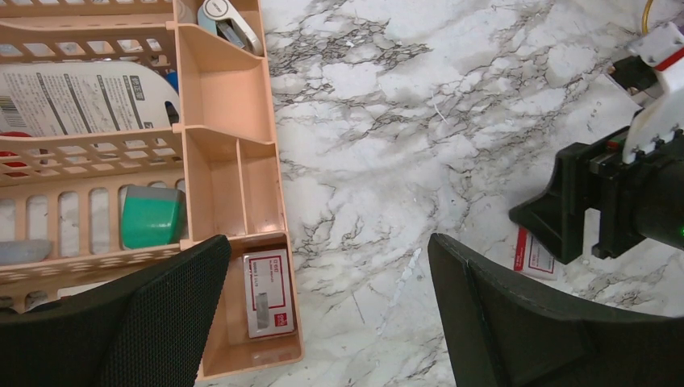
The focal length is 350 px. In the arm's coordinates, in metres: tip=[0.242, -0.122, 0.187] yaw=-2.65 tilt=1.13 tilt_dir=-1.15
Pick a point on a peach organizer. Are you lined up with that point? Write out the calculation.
Peach organizer: pixel (214, 152)
Going straight down, the gripper lands at: (307, 265)
Offset right in the picture ≈ -0.081 m
Offset up in the picture ≈ 0.089 m
Picture right, in the arm's axes = (cos(yaw), sin(yaw)) = (cos(-2.65), sin(-2.65)) = (-0.882, -0.472)
Picture up, in the arm's axes = (-sin(yaw), cos(yaw)) = (0.472, -0.882)
Move = offset right × picture right + offset up × picture up = -0.081 × (-0.882, -0.472) + 0.089 × (0.472, -0.882) = (0.113, -0.040) m
New position = tip + move = (0.242, -0.122) + (0.113, -0.040) = (0.355, -0.162) m
Length of the move = √(0.113² + (-0.040)²) = 0.120 m
Lined up (within 0.02 m)? 0.120 ≥ 0.02, so no
